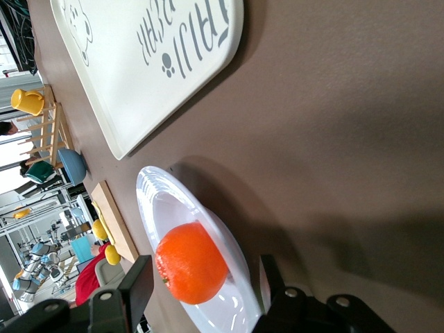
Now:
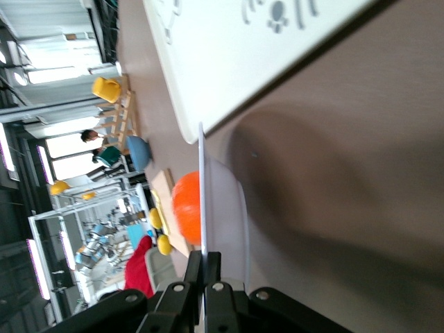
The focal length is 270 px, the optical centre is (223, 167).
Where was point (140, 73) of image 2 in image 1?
[63, 86]
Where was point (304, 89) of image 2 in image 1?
[194, 122]
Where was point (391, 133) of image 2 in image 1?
[248, 159]
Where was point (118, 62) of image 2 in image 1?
[38, 72]
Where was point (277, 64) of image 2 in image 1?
[173, 100]
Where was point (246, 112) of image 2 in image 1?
[159, 134]
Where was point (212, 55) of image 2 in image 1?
[125, 84]
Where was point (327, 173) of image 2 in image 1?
[219, 185]
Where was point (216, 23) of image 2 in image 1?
[124, 58]
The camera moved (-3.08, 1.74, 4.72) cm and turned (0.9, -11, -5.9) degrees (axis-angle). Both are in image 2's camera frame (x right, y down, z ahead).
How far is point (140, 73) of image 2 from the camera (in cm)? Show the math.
Same point in image 1: (63, 86)
Lens distortion: small
Corrected for the turn = (63, 86) rotated by (-0.9, 11, 5.9) degrees = (135, 85)
Disparity in y = 85 - 73 = 12 px
Pixels from centre = 85 - 167 = -82 px
Depth = (focal length * move down - pixels from centre * move ahead) / disparity = (270 * 1.74 - (-82) * 4.72) / 12 = (469.8 - (-387.04)) / 12 = 856.84 / 12 = 71.4 cm
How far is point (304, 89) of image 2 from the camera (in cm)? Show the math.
Same point in image 1: (194, 122)
Lens distortion: small
Corrected for the turn = (194, 122) rotated by (-0.9, 11, 5.9) degrees = (250, 126)
Disparity in x = 250 - 304 = -54 px
Pixels from centre = 250 - 223 = 27 px
Depth = (focal length * move right - pixels from centre * move ahead) / disparity = (270 * (-3.08) - 27 * 4.72) / (-54) = (-831.6 - 127.44) / (-54) = -959.04 / (-54) = 17.8 cm
